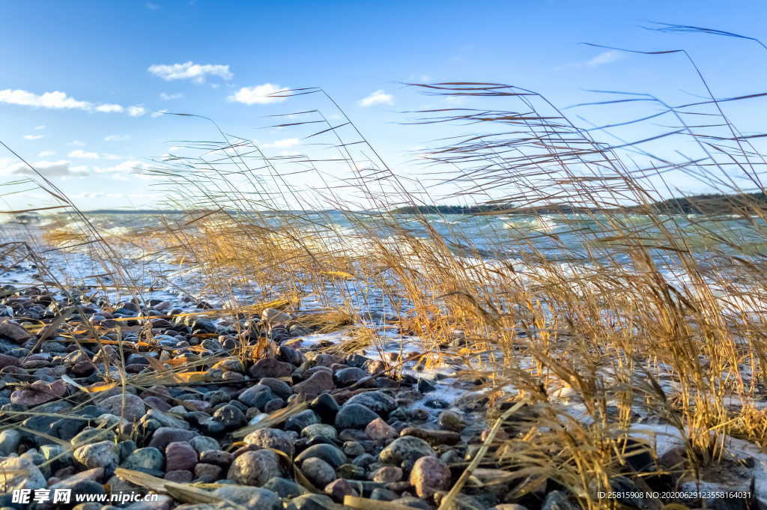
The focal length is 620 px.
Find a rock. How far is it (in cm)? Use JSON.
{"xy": [433, 436], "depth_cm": 136.3}
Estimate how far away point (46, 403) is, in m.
1.57
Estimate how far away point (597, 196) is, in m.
1.53
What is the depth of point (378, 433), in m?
1.41
